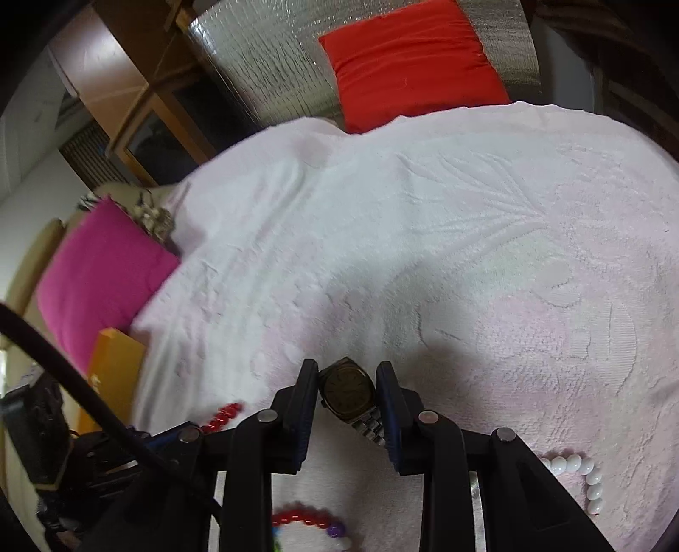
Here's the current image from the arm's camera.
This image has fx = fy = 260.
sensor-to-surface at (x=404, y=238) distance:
20 cm
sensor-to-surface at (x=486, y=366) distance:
12 cm
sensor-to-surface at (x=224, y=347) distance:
23 cm
